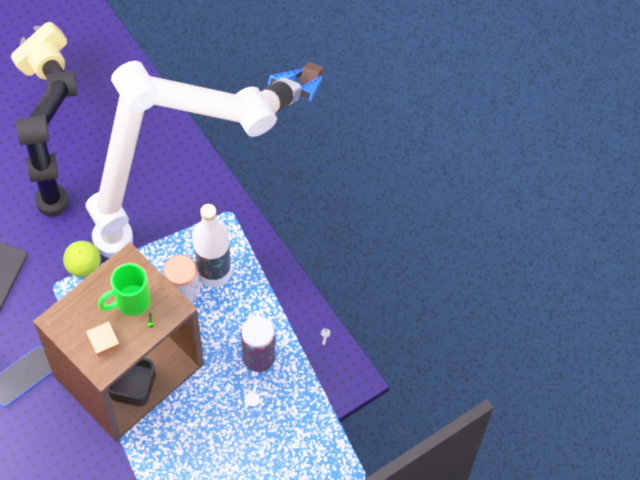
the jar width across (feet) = 0.2
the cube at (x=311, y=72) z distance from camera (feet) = 11.0
